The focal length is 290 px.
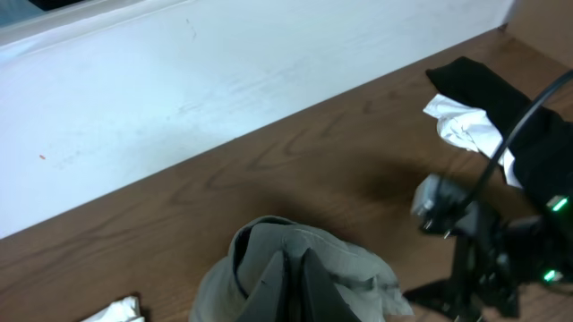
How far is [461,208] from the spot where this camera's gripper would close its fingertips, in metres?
0.25

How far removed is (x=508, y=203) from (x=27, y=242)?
1.04 m

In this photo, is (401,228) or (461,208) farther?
(401,228)

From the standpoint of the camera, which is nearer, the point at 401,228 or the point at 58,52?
the point at 58,52

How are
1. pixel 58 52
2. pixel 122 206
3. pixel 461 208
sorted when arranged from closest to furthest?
pixel 461 208, pixel 58 52, pixel 122 206

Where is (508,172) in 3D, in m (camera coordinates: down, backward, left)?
(0.023, -0.607, -0.465)

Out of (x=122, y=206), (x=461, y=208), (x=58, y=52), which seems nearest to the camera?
(x=461, y=208)

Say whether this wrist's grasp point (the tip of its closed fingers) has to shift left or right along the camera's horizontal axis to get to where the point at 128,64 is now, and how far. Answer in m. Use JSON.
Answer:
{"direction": "left", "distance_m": 0.283}

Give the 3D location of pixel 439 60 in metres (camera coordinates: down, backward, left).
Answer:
(-0.299, -0.854, -0.446)

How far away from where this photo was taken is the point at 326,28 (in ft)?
2.09

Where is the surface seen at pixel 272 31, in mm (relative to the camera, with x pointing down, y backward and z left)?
(-262, -587, 32)

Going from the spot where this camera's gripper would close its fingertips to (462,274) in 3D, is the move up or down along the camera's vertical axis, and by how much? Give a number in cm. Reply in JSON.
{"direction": "down", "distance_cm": 7.4}

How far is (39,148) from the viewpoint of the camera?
0.55 meters

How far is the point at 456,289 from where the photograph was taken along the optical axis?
10.73 inches

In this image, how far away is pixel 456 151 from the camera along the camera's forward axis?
0.67 m

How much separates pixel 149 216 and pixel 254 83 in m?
0.39

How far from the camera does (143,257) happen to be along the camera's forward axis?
1.974ft

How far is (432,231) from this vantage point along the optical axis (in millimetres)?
288

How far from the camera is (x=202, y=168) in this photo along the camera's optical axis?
71.7 cm

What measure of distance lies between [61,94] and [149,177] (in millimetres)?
277

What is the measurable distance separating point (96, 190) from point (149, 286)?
11.09 inches

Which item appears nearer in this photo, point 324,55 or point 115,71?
point 115,71

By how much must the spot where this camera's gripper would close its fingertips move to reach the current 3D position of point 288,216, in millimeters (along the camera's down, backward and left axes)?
(83, -525, -1)

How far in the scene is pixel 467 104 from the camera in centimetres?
72.3

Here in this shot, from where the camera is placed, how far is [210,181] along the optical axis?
0.69 m

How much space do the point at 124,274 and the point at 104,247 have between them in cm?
9.0

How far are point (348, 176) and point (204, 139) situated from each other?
1.181 feet
